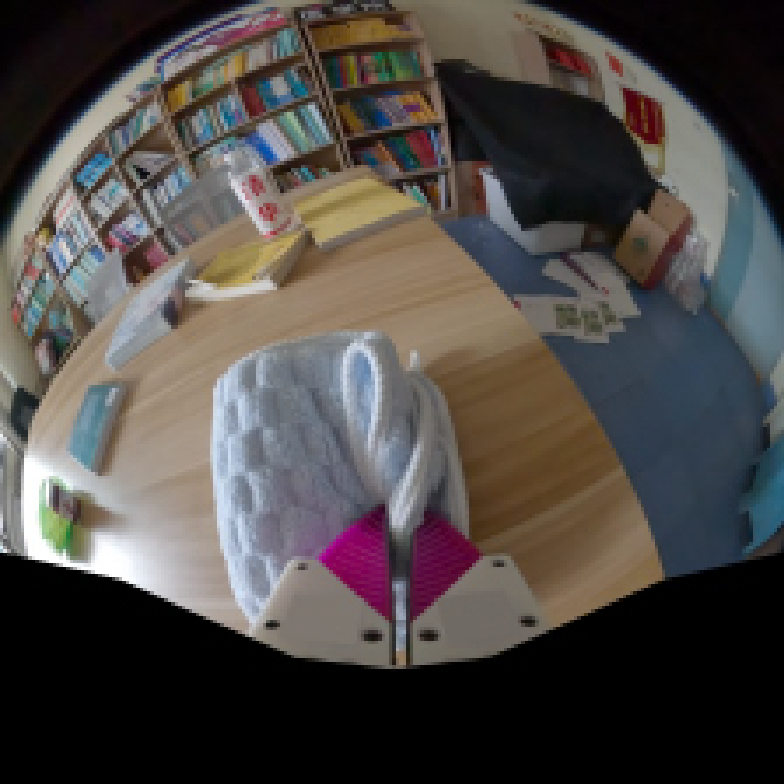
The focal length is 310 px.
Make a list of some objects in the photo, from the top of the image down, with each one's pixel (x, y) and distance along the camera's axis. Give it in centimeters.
wooden bookshelf: [442, 173], 153.8 cm
white plastic bottle: [250, 176], 36.7 cm
yellow book: [348, 211], 46.9 cm
white box: [551, 236], 129.0 cm
yellow book: [253, 267], 41.8 cm
white paper sheet: [551, 316], 118.2 cm

